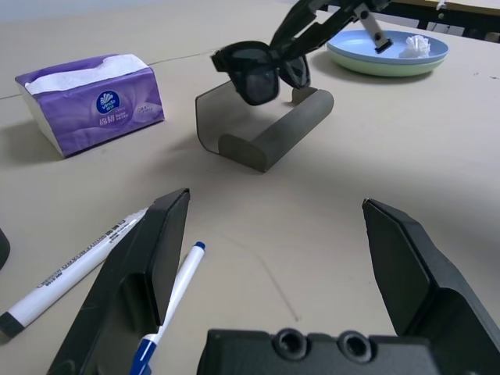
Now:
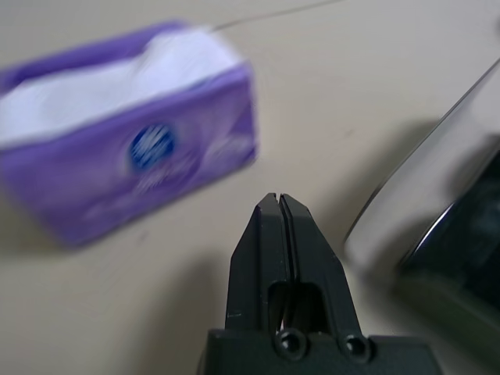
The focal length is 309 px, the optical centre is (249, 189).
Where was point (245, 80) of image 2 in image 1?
[151, 73]
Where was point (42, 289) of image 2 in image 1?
[52, 172]
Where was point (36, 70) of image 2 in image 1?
[47, 71]
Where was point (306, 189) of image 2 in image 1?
[189, 129]
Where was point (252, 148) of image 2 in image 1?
[160, 111]
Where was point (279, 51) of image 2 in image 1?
[183, 74]
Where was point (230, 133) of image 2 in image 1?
[146, 101]
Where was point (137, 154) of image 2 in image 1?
[100, 104]
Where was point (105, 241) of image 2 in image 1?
[83, 154]
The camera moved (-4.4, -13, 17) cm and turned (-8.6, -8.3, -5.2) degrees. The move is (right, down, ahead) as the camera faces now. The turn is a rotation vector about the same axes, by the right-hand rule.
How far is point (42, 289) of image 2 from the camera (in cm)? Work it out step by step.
Match in image 1: (52, 172)
Lens distortion: small
With the camera's turn undone = (52, 172) rotated by (8.6, 8.3, 5.2) degrees = (111, 113)
Parallax in y = 113 - 289 = -176 px
Pixels from centre = 113 - 189 = -76 px
Depth = (focal length * move down - pixels from centre * move ahead) / parallax = (309 * (-13) - (-76) * 17) / (-176) = (-4017 - (-1292)) / (-176) = -2725 / (-176) = 15.5 cm
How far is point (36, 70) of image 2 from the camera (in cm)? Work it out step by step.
Match in image 1: (47, 71)
Lens distortion: small
With the camera's turn undone = (47, 71) rotated by (8.6, 8.3, 5.2) degrees = (107, 10)
Parallax in x = 107 - 36 = 71 px
Pixels from centre = 107 - 249 = -142 px
Depth = (focal length * move right - pixels from centre * move ahead) / parallax = (309 * (-4.4) - (-142) * 17) / 71 = (-1359.6 - (-2414)) / 71 = 1054.4 / 71 = 14.9 cm
